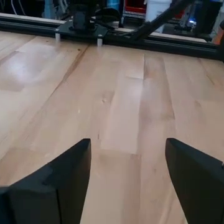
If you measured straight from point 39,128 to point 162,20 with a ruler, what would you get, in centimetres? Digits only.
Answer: 38.6
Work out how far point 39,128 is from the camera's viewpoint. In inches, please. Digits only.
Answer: 9.5
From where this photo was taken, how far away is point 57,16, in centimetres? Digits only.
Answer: 210.8
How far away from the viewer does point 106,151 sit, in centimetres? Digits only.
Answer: 22.2
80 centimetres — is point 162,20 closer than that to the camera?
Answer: Yes
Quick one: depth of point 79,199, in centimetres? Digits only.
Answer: 8.3
